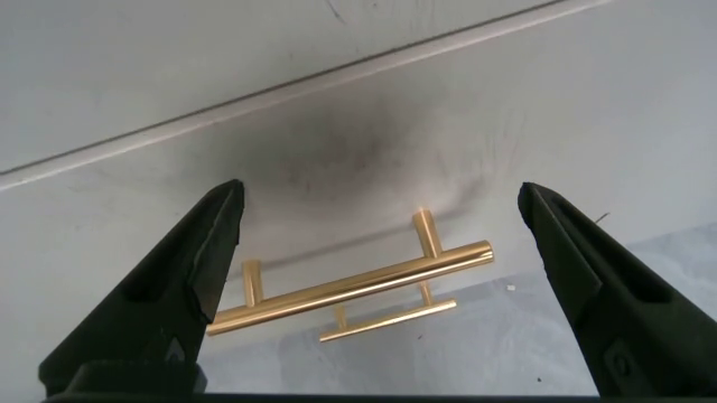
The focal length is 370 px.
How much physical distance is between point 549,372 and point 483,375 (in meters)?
0.10

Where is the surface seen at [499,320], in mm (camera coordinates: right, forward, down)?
(230, 592, 193)

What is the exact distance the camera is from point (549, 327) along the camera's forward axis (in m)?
0.57

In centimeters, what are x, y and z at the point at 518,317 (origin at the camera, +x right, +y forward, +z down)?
(25.9, 58.8, 18.6)

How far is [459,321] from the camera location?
60.4cm

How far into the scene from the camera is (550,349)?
1.839 ft

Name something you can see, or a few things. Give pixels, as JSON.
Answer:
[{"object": "handle", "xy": [353, 286]}]

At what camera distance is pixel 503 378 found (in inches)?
22.02

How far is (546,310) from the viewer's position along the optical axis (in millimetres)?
583

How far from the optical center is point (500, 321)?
0.59 m

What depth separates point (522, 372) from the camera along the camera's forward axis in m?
0.56

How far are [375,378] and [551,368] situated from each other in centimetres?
27.1

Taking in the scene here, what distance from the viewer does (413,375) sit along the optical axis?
1.933 ft

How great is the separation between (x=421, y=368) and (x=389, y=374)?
0.05m
